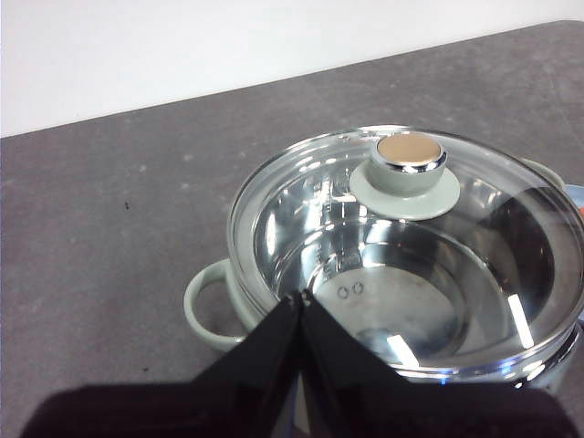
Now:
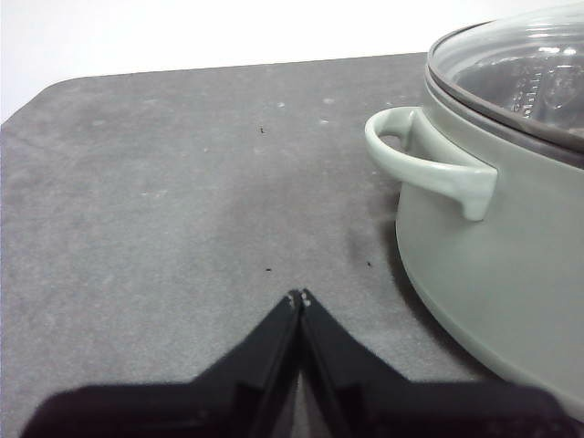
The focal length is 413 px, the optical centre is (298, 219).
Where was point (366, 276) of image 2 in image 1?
hidden
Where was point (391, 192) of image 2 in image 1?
hidden
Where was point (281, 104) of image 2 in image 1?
[143, 168]
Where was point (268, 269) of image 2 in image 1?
[145, 369]
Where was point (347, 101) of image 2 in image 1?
[205, 156]
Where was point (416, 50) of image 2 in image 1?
[267, 77]
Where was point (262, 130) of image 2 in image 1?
[127, 206]
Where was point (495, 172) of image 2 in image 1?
hidden
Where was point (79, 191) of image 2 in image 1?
out of view
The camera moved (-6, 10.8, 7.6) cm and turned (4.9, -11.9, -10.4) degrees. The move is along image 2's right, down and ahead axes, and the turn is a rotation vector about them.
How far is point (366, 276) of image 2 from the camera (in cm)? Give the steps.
In image 1: hidden, so can't triangulate
Depth by eye: about 29.2 cm
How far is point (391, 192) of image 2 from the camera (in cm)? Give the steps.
In image 1: hidden, so can't triangulate
Depth by eye: about 37.8 cm
